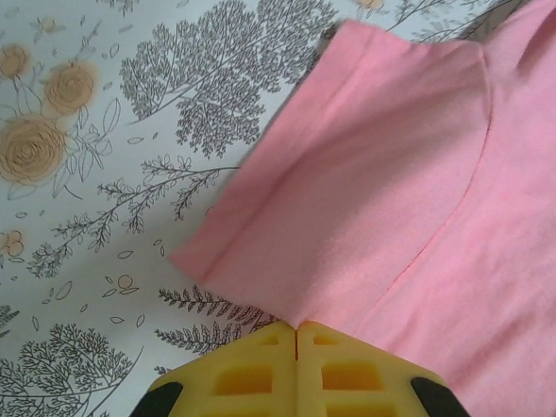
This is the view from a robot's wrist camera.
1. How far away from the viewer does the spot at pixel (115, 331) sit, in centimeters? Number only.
19.1
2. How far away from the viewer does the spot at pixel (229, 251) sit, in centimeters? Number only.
18.8
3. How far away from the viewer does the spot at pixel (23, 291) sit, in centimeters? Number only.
19.5
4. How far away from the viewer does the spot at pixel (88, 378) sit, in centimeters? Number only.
18.7
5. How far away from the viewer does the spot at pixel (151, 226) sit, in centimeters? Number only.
19.9
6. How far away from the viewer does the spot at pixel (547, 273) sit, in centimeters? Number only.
18.5
